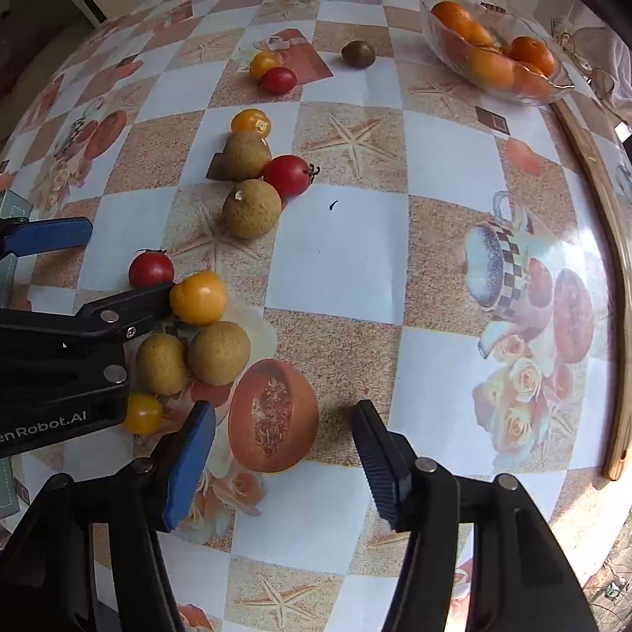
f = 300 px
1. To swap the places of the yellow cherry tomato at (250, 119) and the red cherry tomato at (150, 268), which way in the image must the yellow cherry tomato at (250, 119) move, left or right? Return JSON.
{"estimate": "left"}
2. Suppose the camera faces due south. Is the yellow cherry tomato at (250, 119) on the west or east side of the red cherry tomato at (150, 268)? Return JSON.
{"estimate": "west"}
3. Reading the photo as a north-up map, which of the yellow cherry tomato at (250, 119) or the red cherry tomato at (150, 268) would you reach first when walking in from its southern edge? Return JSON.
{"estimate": "the red cherry tomato"}
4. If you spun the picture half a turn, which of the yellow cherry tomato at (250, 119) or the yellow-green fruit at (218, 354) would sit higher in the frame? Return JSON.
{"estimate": "the yellow-green fruit"}
